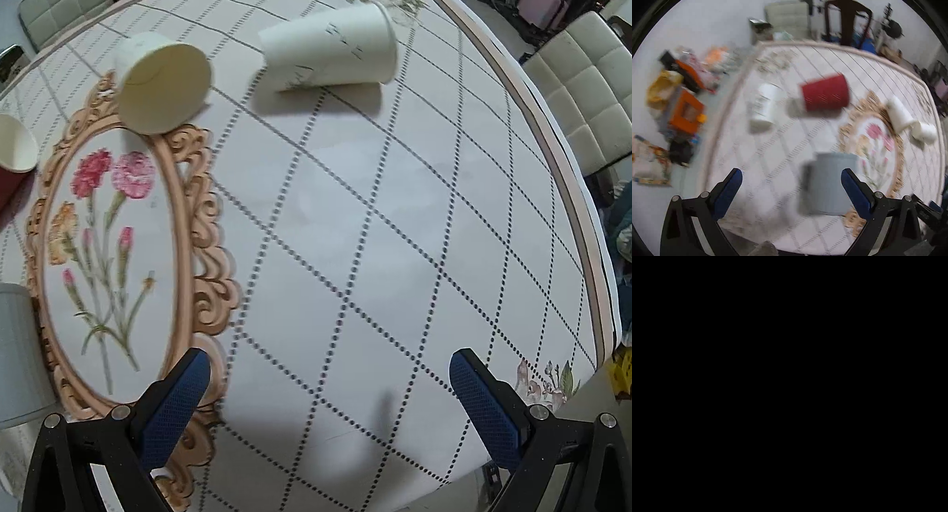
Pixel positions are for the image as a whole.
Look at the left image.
- Does the point at (116, 276) appear closer to the camera than the point at (459, 142) in this picture? Return JSON.
- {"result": true}
- Does the point at (190, 451) appear closer to the camera than the point at (455, 88) in this picture? Return JSON.
- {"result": true}
- Is the point at (406, 353) less than 300 mm out from the lens? Return JSON.
- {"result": true}
- How far away does the point at (441, 237) sit from the point where this was shot? Give it in millimeters. Return JSON.
- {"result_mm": 183}
- What is the distance between the point at (455, 88) and the point at (459, 142), measured point to point? Give it in millimeters. Return JSON.
- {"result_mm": 69}
- Let me know the depth of the point at (379, 228). Give it in millimeters. Return JSON.
- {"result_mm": 182}
- Q: distance between the point at (379, 228) and the point at (190, 451)? Give it in millimeters. Return JSON.
- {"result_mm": 199}
